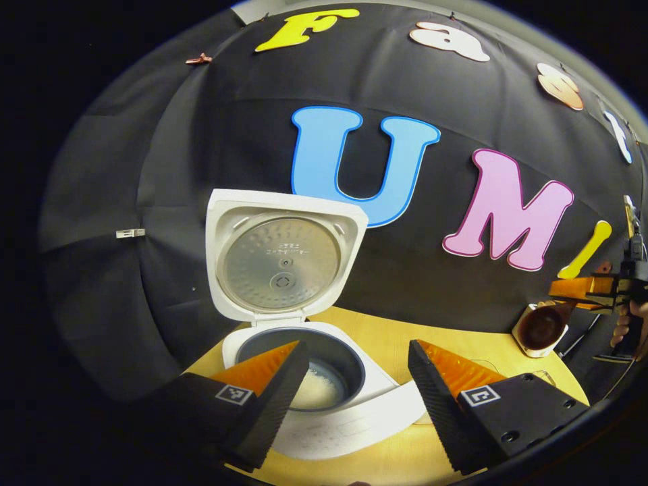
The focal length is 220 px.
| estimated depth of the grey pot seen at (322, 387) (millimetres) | 330 |
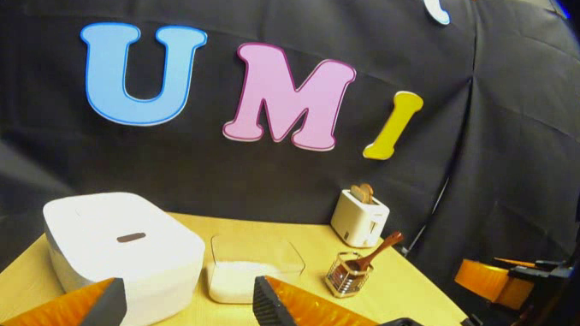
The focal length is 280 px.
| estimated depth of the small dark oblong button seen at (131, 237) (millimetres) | 377 |
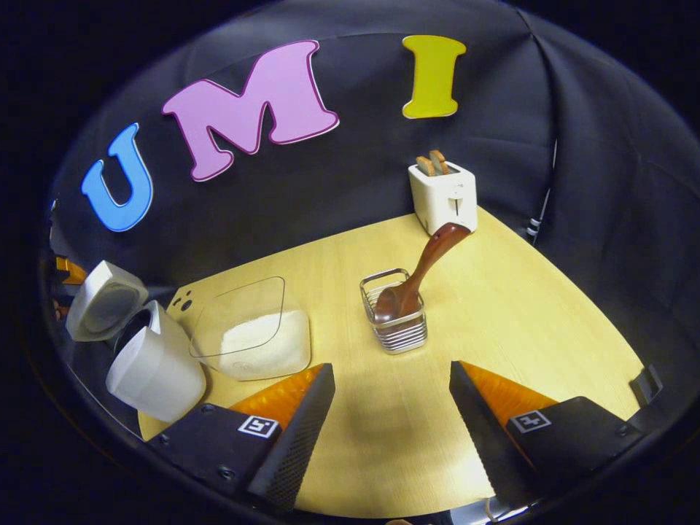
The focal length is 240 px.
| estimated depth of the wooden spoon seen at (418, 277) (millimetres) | 278 |
